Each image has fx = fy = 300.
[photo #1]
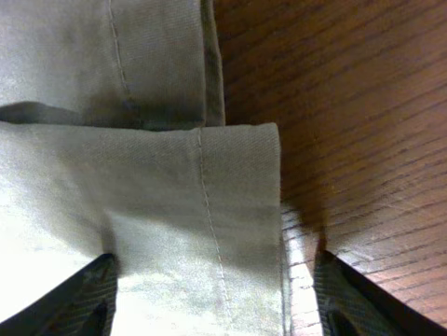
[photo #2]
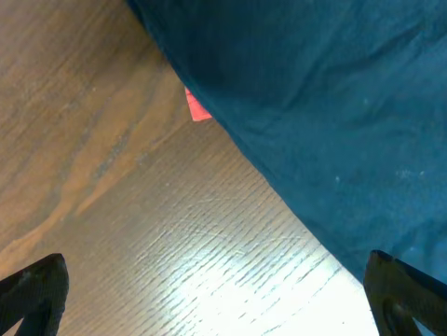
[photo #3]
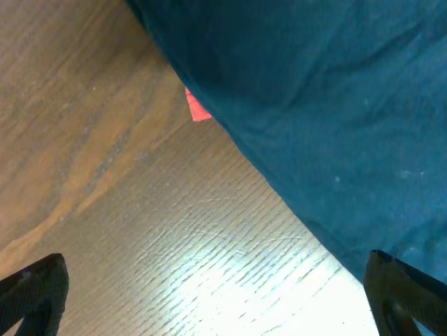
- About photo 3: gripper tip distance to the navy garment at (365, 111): 17 cm
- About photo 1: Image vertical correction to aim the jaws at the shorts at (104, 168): Up
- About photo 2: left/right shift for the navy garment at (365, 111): Right: 10 cm
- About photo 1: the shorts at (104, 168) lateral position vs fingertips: Left: 3 cm
